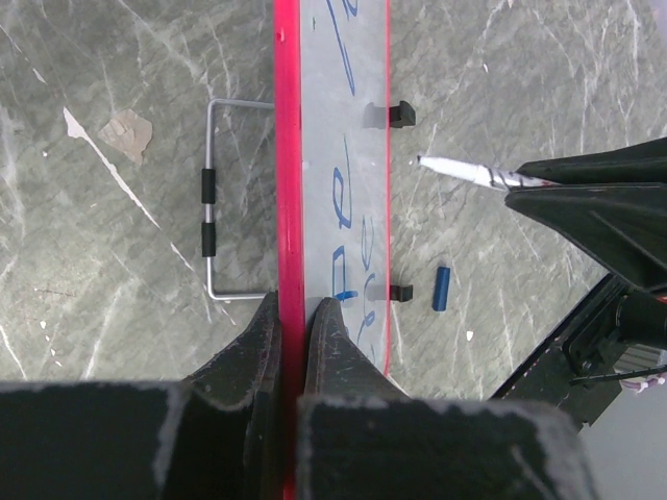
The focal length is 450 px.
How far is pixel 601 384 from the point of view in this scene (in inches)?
20.87

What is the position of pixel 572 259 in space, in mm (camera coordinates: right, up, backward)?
(267, -11, -505)

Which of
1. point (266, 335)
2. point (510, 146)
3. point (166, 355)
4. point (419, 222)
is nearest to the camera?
point (266, 335)

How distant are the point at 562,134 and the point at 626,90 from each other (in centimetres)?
12.0

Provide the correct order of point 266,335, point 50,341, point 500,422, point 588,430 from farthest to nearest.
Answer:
point 588,430 → point 50,341 → point 266,335 → point 500,422

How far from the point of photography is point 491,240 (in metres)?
0.456

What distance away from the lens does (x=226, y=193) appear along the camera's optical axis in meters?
0.345

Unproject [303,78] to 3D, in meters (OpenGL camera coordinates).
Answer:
(-0.008, 0.045, -0.118)

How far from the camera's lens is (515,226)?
0.468m

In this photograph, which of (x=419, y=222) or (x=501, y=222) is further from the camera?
(x=501, y=222)

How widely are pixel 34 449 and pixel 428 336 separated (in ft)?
1.384

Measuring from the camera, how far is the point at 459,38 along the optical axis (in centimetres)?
42.7

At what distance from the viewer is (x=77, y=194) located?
0.304m

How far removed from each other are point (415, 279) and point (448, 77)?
0.631 ft

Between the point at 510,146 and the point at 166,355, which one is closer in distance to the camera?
the point at 166,355

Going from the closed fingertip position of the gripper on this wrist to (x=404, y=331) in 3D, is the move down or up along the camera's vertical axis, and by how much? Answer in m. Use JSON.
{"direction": "down", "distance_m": 0.058}

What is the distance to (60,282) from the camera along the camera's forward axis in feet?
0.993

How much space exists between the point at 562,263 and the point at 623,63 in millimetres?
246

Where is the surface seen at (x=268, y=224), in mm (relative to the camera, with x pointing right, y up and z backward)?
(-52, 20, -360)

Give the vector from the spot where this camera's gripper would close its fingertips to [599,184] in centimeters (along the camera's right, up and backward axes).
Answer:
(12.5, 4.7, -4.9)

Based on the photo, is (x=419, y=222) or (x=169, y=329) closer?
(x=169, y=329)

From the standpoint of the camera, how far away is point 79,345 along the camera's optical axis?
310 mm

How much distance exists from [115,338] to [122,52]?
0.663 feet

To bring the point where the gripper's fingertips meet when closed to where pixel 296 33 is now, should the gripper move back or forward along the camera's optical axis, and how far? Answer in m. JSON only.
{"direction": "back", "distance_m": 0.036}

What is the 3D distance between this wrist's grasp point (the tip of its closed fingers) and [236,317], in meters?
0.219

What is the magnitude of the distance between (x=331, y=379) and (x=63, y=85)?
0.313 meters

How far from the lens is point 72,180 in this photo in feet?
0.991
